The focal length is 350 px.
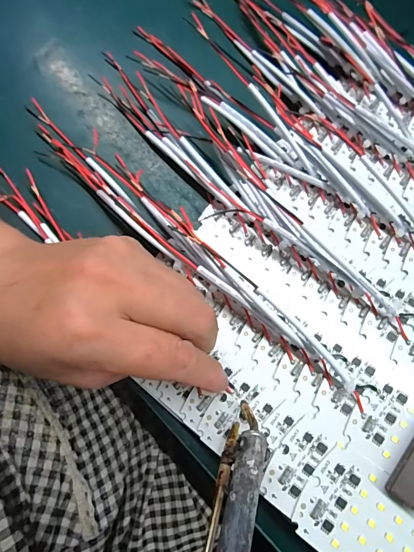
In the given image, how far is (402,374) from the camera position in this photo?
0.176 metres

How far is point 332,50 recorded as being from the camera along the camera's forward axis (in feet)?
0.892

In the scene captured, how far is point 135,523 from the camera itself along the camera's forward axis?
0.283 metres

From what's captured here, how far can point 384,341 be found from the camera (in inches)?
7.32

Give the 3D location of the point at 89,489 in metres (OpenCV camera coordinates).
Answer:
(-0.083, 0.159, 0.263)

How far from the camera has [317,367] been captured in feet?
0.623

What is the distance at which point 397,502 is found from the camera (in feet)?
0.502

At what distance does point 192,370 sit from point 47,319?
0.064 m

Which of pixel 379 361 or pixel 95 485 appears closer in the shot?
pixel 379 361

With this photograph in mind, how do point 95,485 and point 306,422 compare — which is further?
point 95,485

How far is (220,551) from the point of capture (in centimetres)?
12.3

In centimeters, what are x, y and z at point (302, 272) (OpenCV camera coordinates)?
(6.4, -0.1, 21.8)

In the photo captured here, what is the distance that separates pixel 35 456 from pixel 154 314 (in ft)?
0.550

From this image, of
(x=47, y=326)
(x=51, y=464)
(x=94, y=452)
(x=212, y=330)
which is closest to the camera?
(x=47, y=326)

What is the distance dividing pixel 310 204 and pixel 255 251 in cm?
5.2

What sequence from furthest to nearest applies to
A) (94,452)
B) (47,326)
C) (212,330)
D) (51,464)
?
(94,452) > (51,464) > (212,330) > (47,326)

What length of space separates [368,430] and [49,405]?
0.716 feet

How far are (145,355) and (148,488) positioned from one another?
0.197 meters

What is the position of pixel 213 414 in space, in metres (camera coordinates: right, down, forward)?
(0.006, 0.080, 0.195)

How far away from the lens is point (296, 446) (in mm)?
175

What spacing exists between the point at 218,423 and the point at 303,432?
0.048m

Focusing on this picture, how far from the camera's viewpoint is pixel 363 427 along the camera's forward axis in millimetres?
170

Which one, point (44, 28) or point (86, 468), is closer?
point (86, 468)
